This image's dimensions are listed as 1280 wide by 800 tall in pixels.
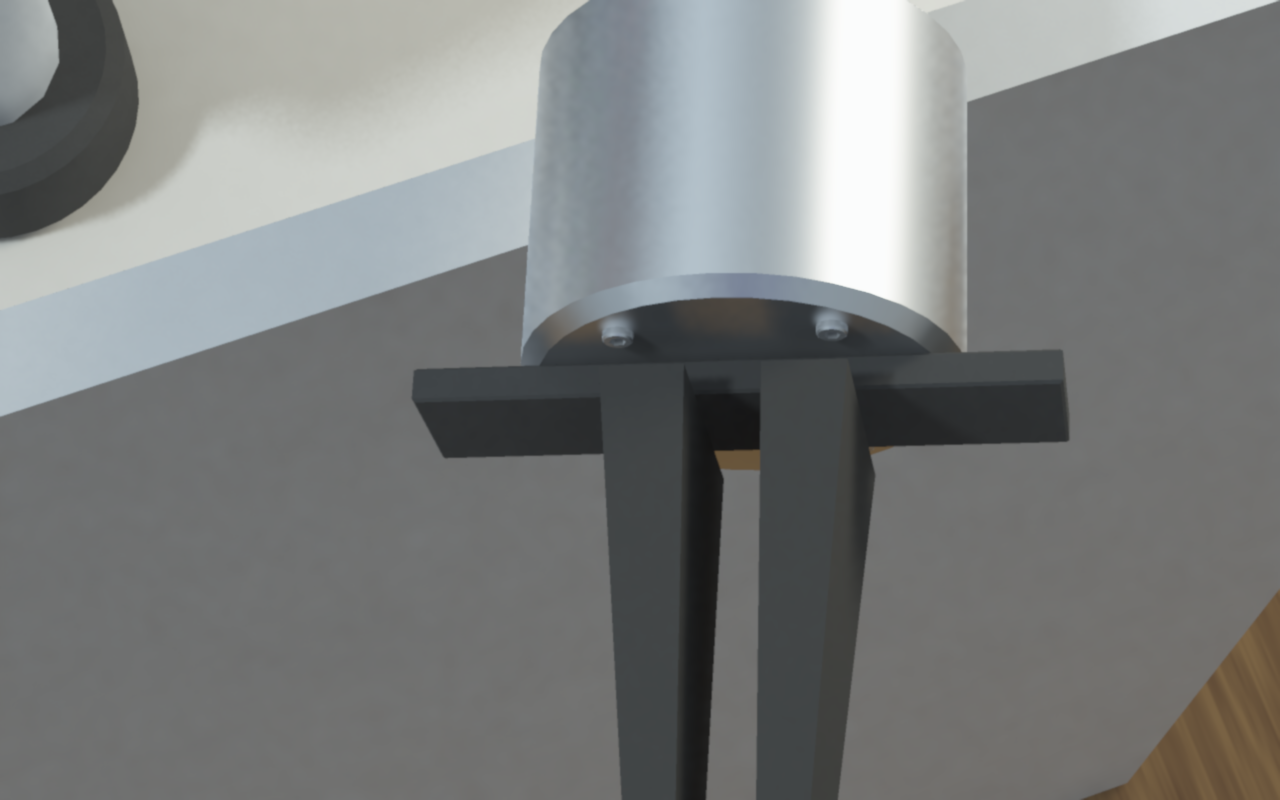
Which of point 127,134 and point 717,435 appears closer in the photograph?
point 717,435

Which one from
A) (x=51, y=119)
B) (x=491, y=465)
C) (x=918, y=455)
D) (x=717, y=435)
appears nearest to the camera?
(x=717, y=435)

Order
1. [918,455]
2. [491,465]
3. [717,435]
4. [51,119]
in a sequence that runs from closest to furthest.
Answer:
[717,435] < [491,465] < [51,119] < [918,455]

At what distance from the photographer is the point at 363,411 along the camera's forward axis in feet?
2.169

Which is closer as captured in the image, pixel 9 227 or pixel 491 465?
pixel 491 465

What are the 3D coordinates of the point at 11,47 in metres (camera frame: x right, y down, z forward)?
(-0.146, -0.082, 0.751)

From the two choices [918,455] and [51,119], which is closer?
[51,119]

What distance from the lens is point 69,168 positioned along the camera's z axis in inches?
30.91

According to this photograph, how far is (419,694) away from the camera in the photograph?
2.947 ft

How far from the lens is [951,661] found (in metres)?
1.119

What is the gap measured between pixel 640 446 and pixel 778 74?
0.063m

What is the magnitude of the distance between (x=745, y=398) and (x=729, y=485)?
0.294 metres

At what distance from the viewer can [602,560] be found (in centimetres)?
83.4

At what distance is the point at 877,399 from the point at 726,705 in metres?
0.550

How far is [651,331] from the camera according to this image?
0.509 m

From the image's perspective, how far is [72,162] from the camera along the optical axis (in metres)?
0.784

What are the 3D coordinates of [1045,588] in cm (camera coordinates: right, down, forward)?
(13.3, 6.2, 106.0)

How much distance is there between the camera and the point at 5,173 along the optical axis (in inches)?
30.60

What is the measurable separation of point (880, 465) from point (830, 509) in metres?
0.350

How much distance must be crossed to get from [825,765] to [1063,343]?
1.041 feet

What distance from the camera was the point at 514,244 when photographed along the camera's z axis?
60.6 cm

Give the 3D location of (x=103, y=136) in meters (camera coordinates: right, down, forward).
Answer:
(-0.131, -0.064, 0.790)

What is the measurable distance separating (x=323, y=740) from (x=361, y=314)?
322mm
